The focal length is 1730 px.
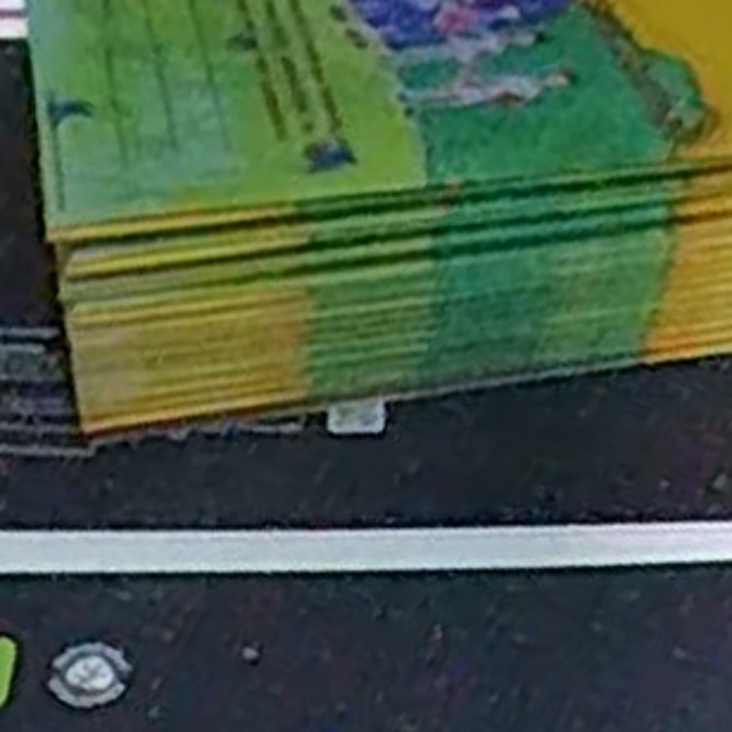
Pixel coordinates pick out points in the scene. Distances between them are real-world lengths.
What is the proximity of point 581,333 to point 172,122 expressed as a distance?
0.456ft

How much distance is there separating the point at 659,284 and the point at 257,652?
6.63 inches

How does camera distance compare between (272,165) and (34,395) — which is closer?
(272,165)

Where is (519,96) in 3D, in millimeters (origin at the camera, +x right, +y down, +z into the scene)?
(44, -78, 502)

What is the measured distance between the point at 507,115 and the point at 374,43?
6.0 cm

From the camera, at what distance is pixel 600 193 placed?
1.615 ft

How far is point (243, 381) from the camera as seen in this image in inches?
19.66

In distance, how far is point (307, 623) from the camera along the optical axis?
45.9 centimetres

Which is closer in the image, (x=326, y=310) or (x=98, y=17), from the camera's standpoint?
(x=326, y=310)

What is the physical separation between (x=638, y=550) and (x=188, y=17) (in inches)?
8.57

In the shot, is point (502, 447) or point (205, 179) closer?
point (205, 179)

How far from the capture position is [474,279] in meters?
0.499

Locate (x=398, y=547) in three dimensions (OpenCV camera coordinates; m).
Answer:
(0.009, 0.050, 0.481)

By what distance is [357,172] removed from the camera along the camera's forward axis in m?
0.473

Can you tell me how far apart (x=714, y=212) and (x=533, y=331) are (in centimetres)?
6.3

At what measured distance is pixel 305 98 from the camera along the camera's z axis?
19.93 inches

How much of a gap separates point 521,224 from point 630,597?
108mm

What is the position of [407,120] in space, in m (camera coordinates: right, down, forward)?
(0.012, -0.070, 0.495)

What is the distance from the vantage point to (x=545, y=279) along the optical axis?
50.9cm

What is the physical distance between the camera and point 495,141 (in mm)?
483

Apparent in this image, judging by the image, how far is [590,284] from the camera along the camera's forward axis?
51.6 centimetres
